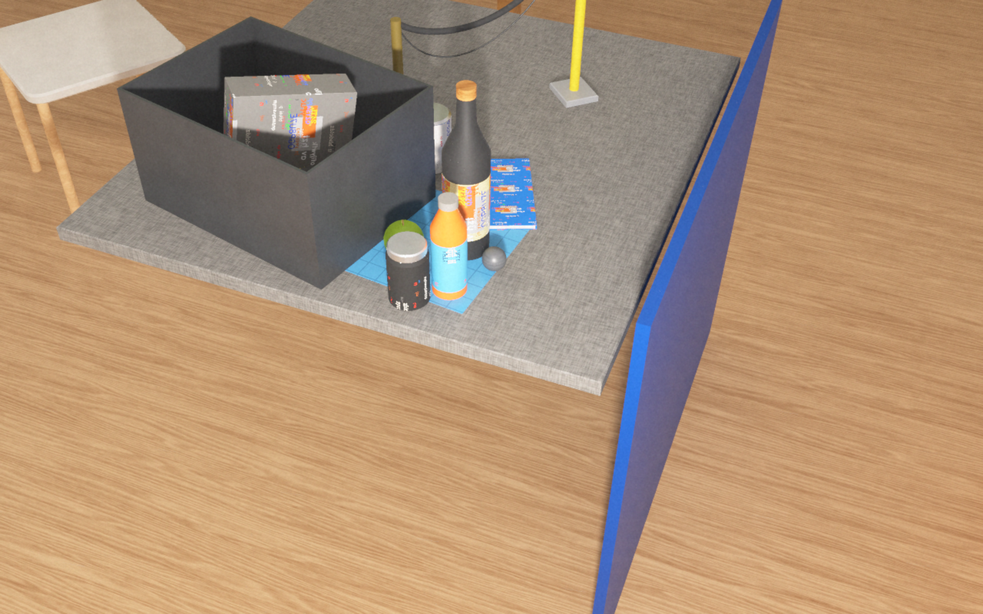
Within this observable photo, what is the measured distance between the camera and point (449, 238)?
1.543 meters

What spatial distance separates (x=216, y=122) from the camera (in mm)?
1864

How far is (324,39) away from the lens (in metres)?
2.228

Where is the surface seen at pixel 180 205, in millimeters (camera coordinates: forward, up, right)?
(1742, 170, -518)

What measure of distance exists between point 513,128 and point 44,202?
175.6cm

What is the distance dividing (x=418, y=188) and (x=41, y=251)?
64.15 inches

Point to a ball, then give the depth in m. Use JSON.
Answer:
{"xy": [494, 259], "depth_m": 1.650}

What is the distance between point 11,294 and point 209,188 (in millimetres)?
1416

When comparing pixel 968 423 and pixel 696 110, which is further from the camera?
pixel 968 423

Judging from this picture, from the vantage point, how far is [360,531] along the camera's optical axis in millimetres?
2253

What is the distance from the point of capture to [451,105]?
80.43 inches

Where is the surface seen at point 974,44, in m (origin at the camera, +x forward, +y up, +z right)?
(3.888, 0.976, 1.796)

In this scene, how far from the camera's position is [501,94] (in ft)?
6.815

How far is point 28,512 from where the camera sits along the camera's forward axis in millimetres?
2277

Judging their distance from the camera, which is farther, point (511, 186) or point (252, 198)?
point (511, 186)

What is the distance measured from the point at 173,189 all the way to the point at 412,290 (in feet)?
1.529

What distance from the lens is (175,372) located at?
102.01 inches
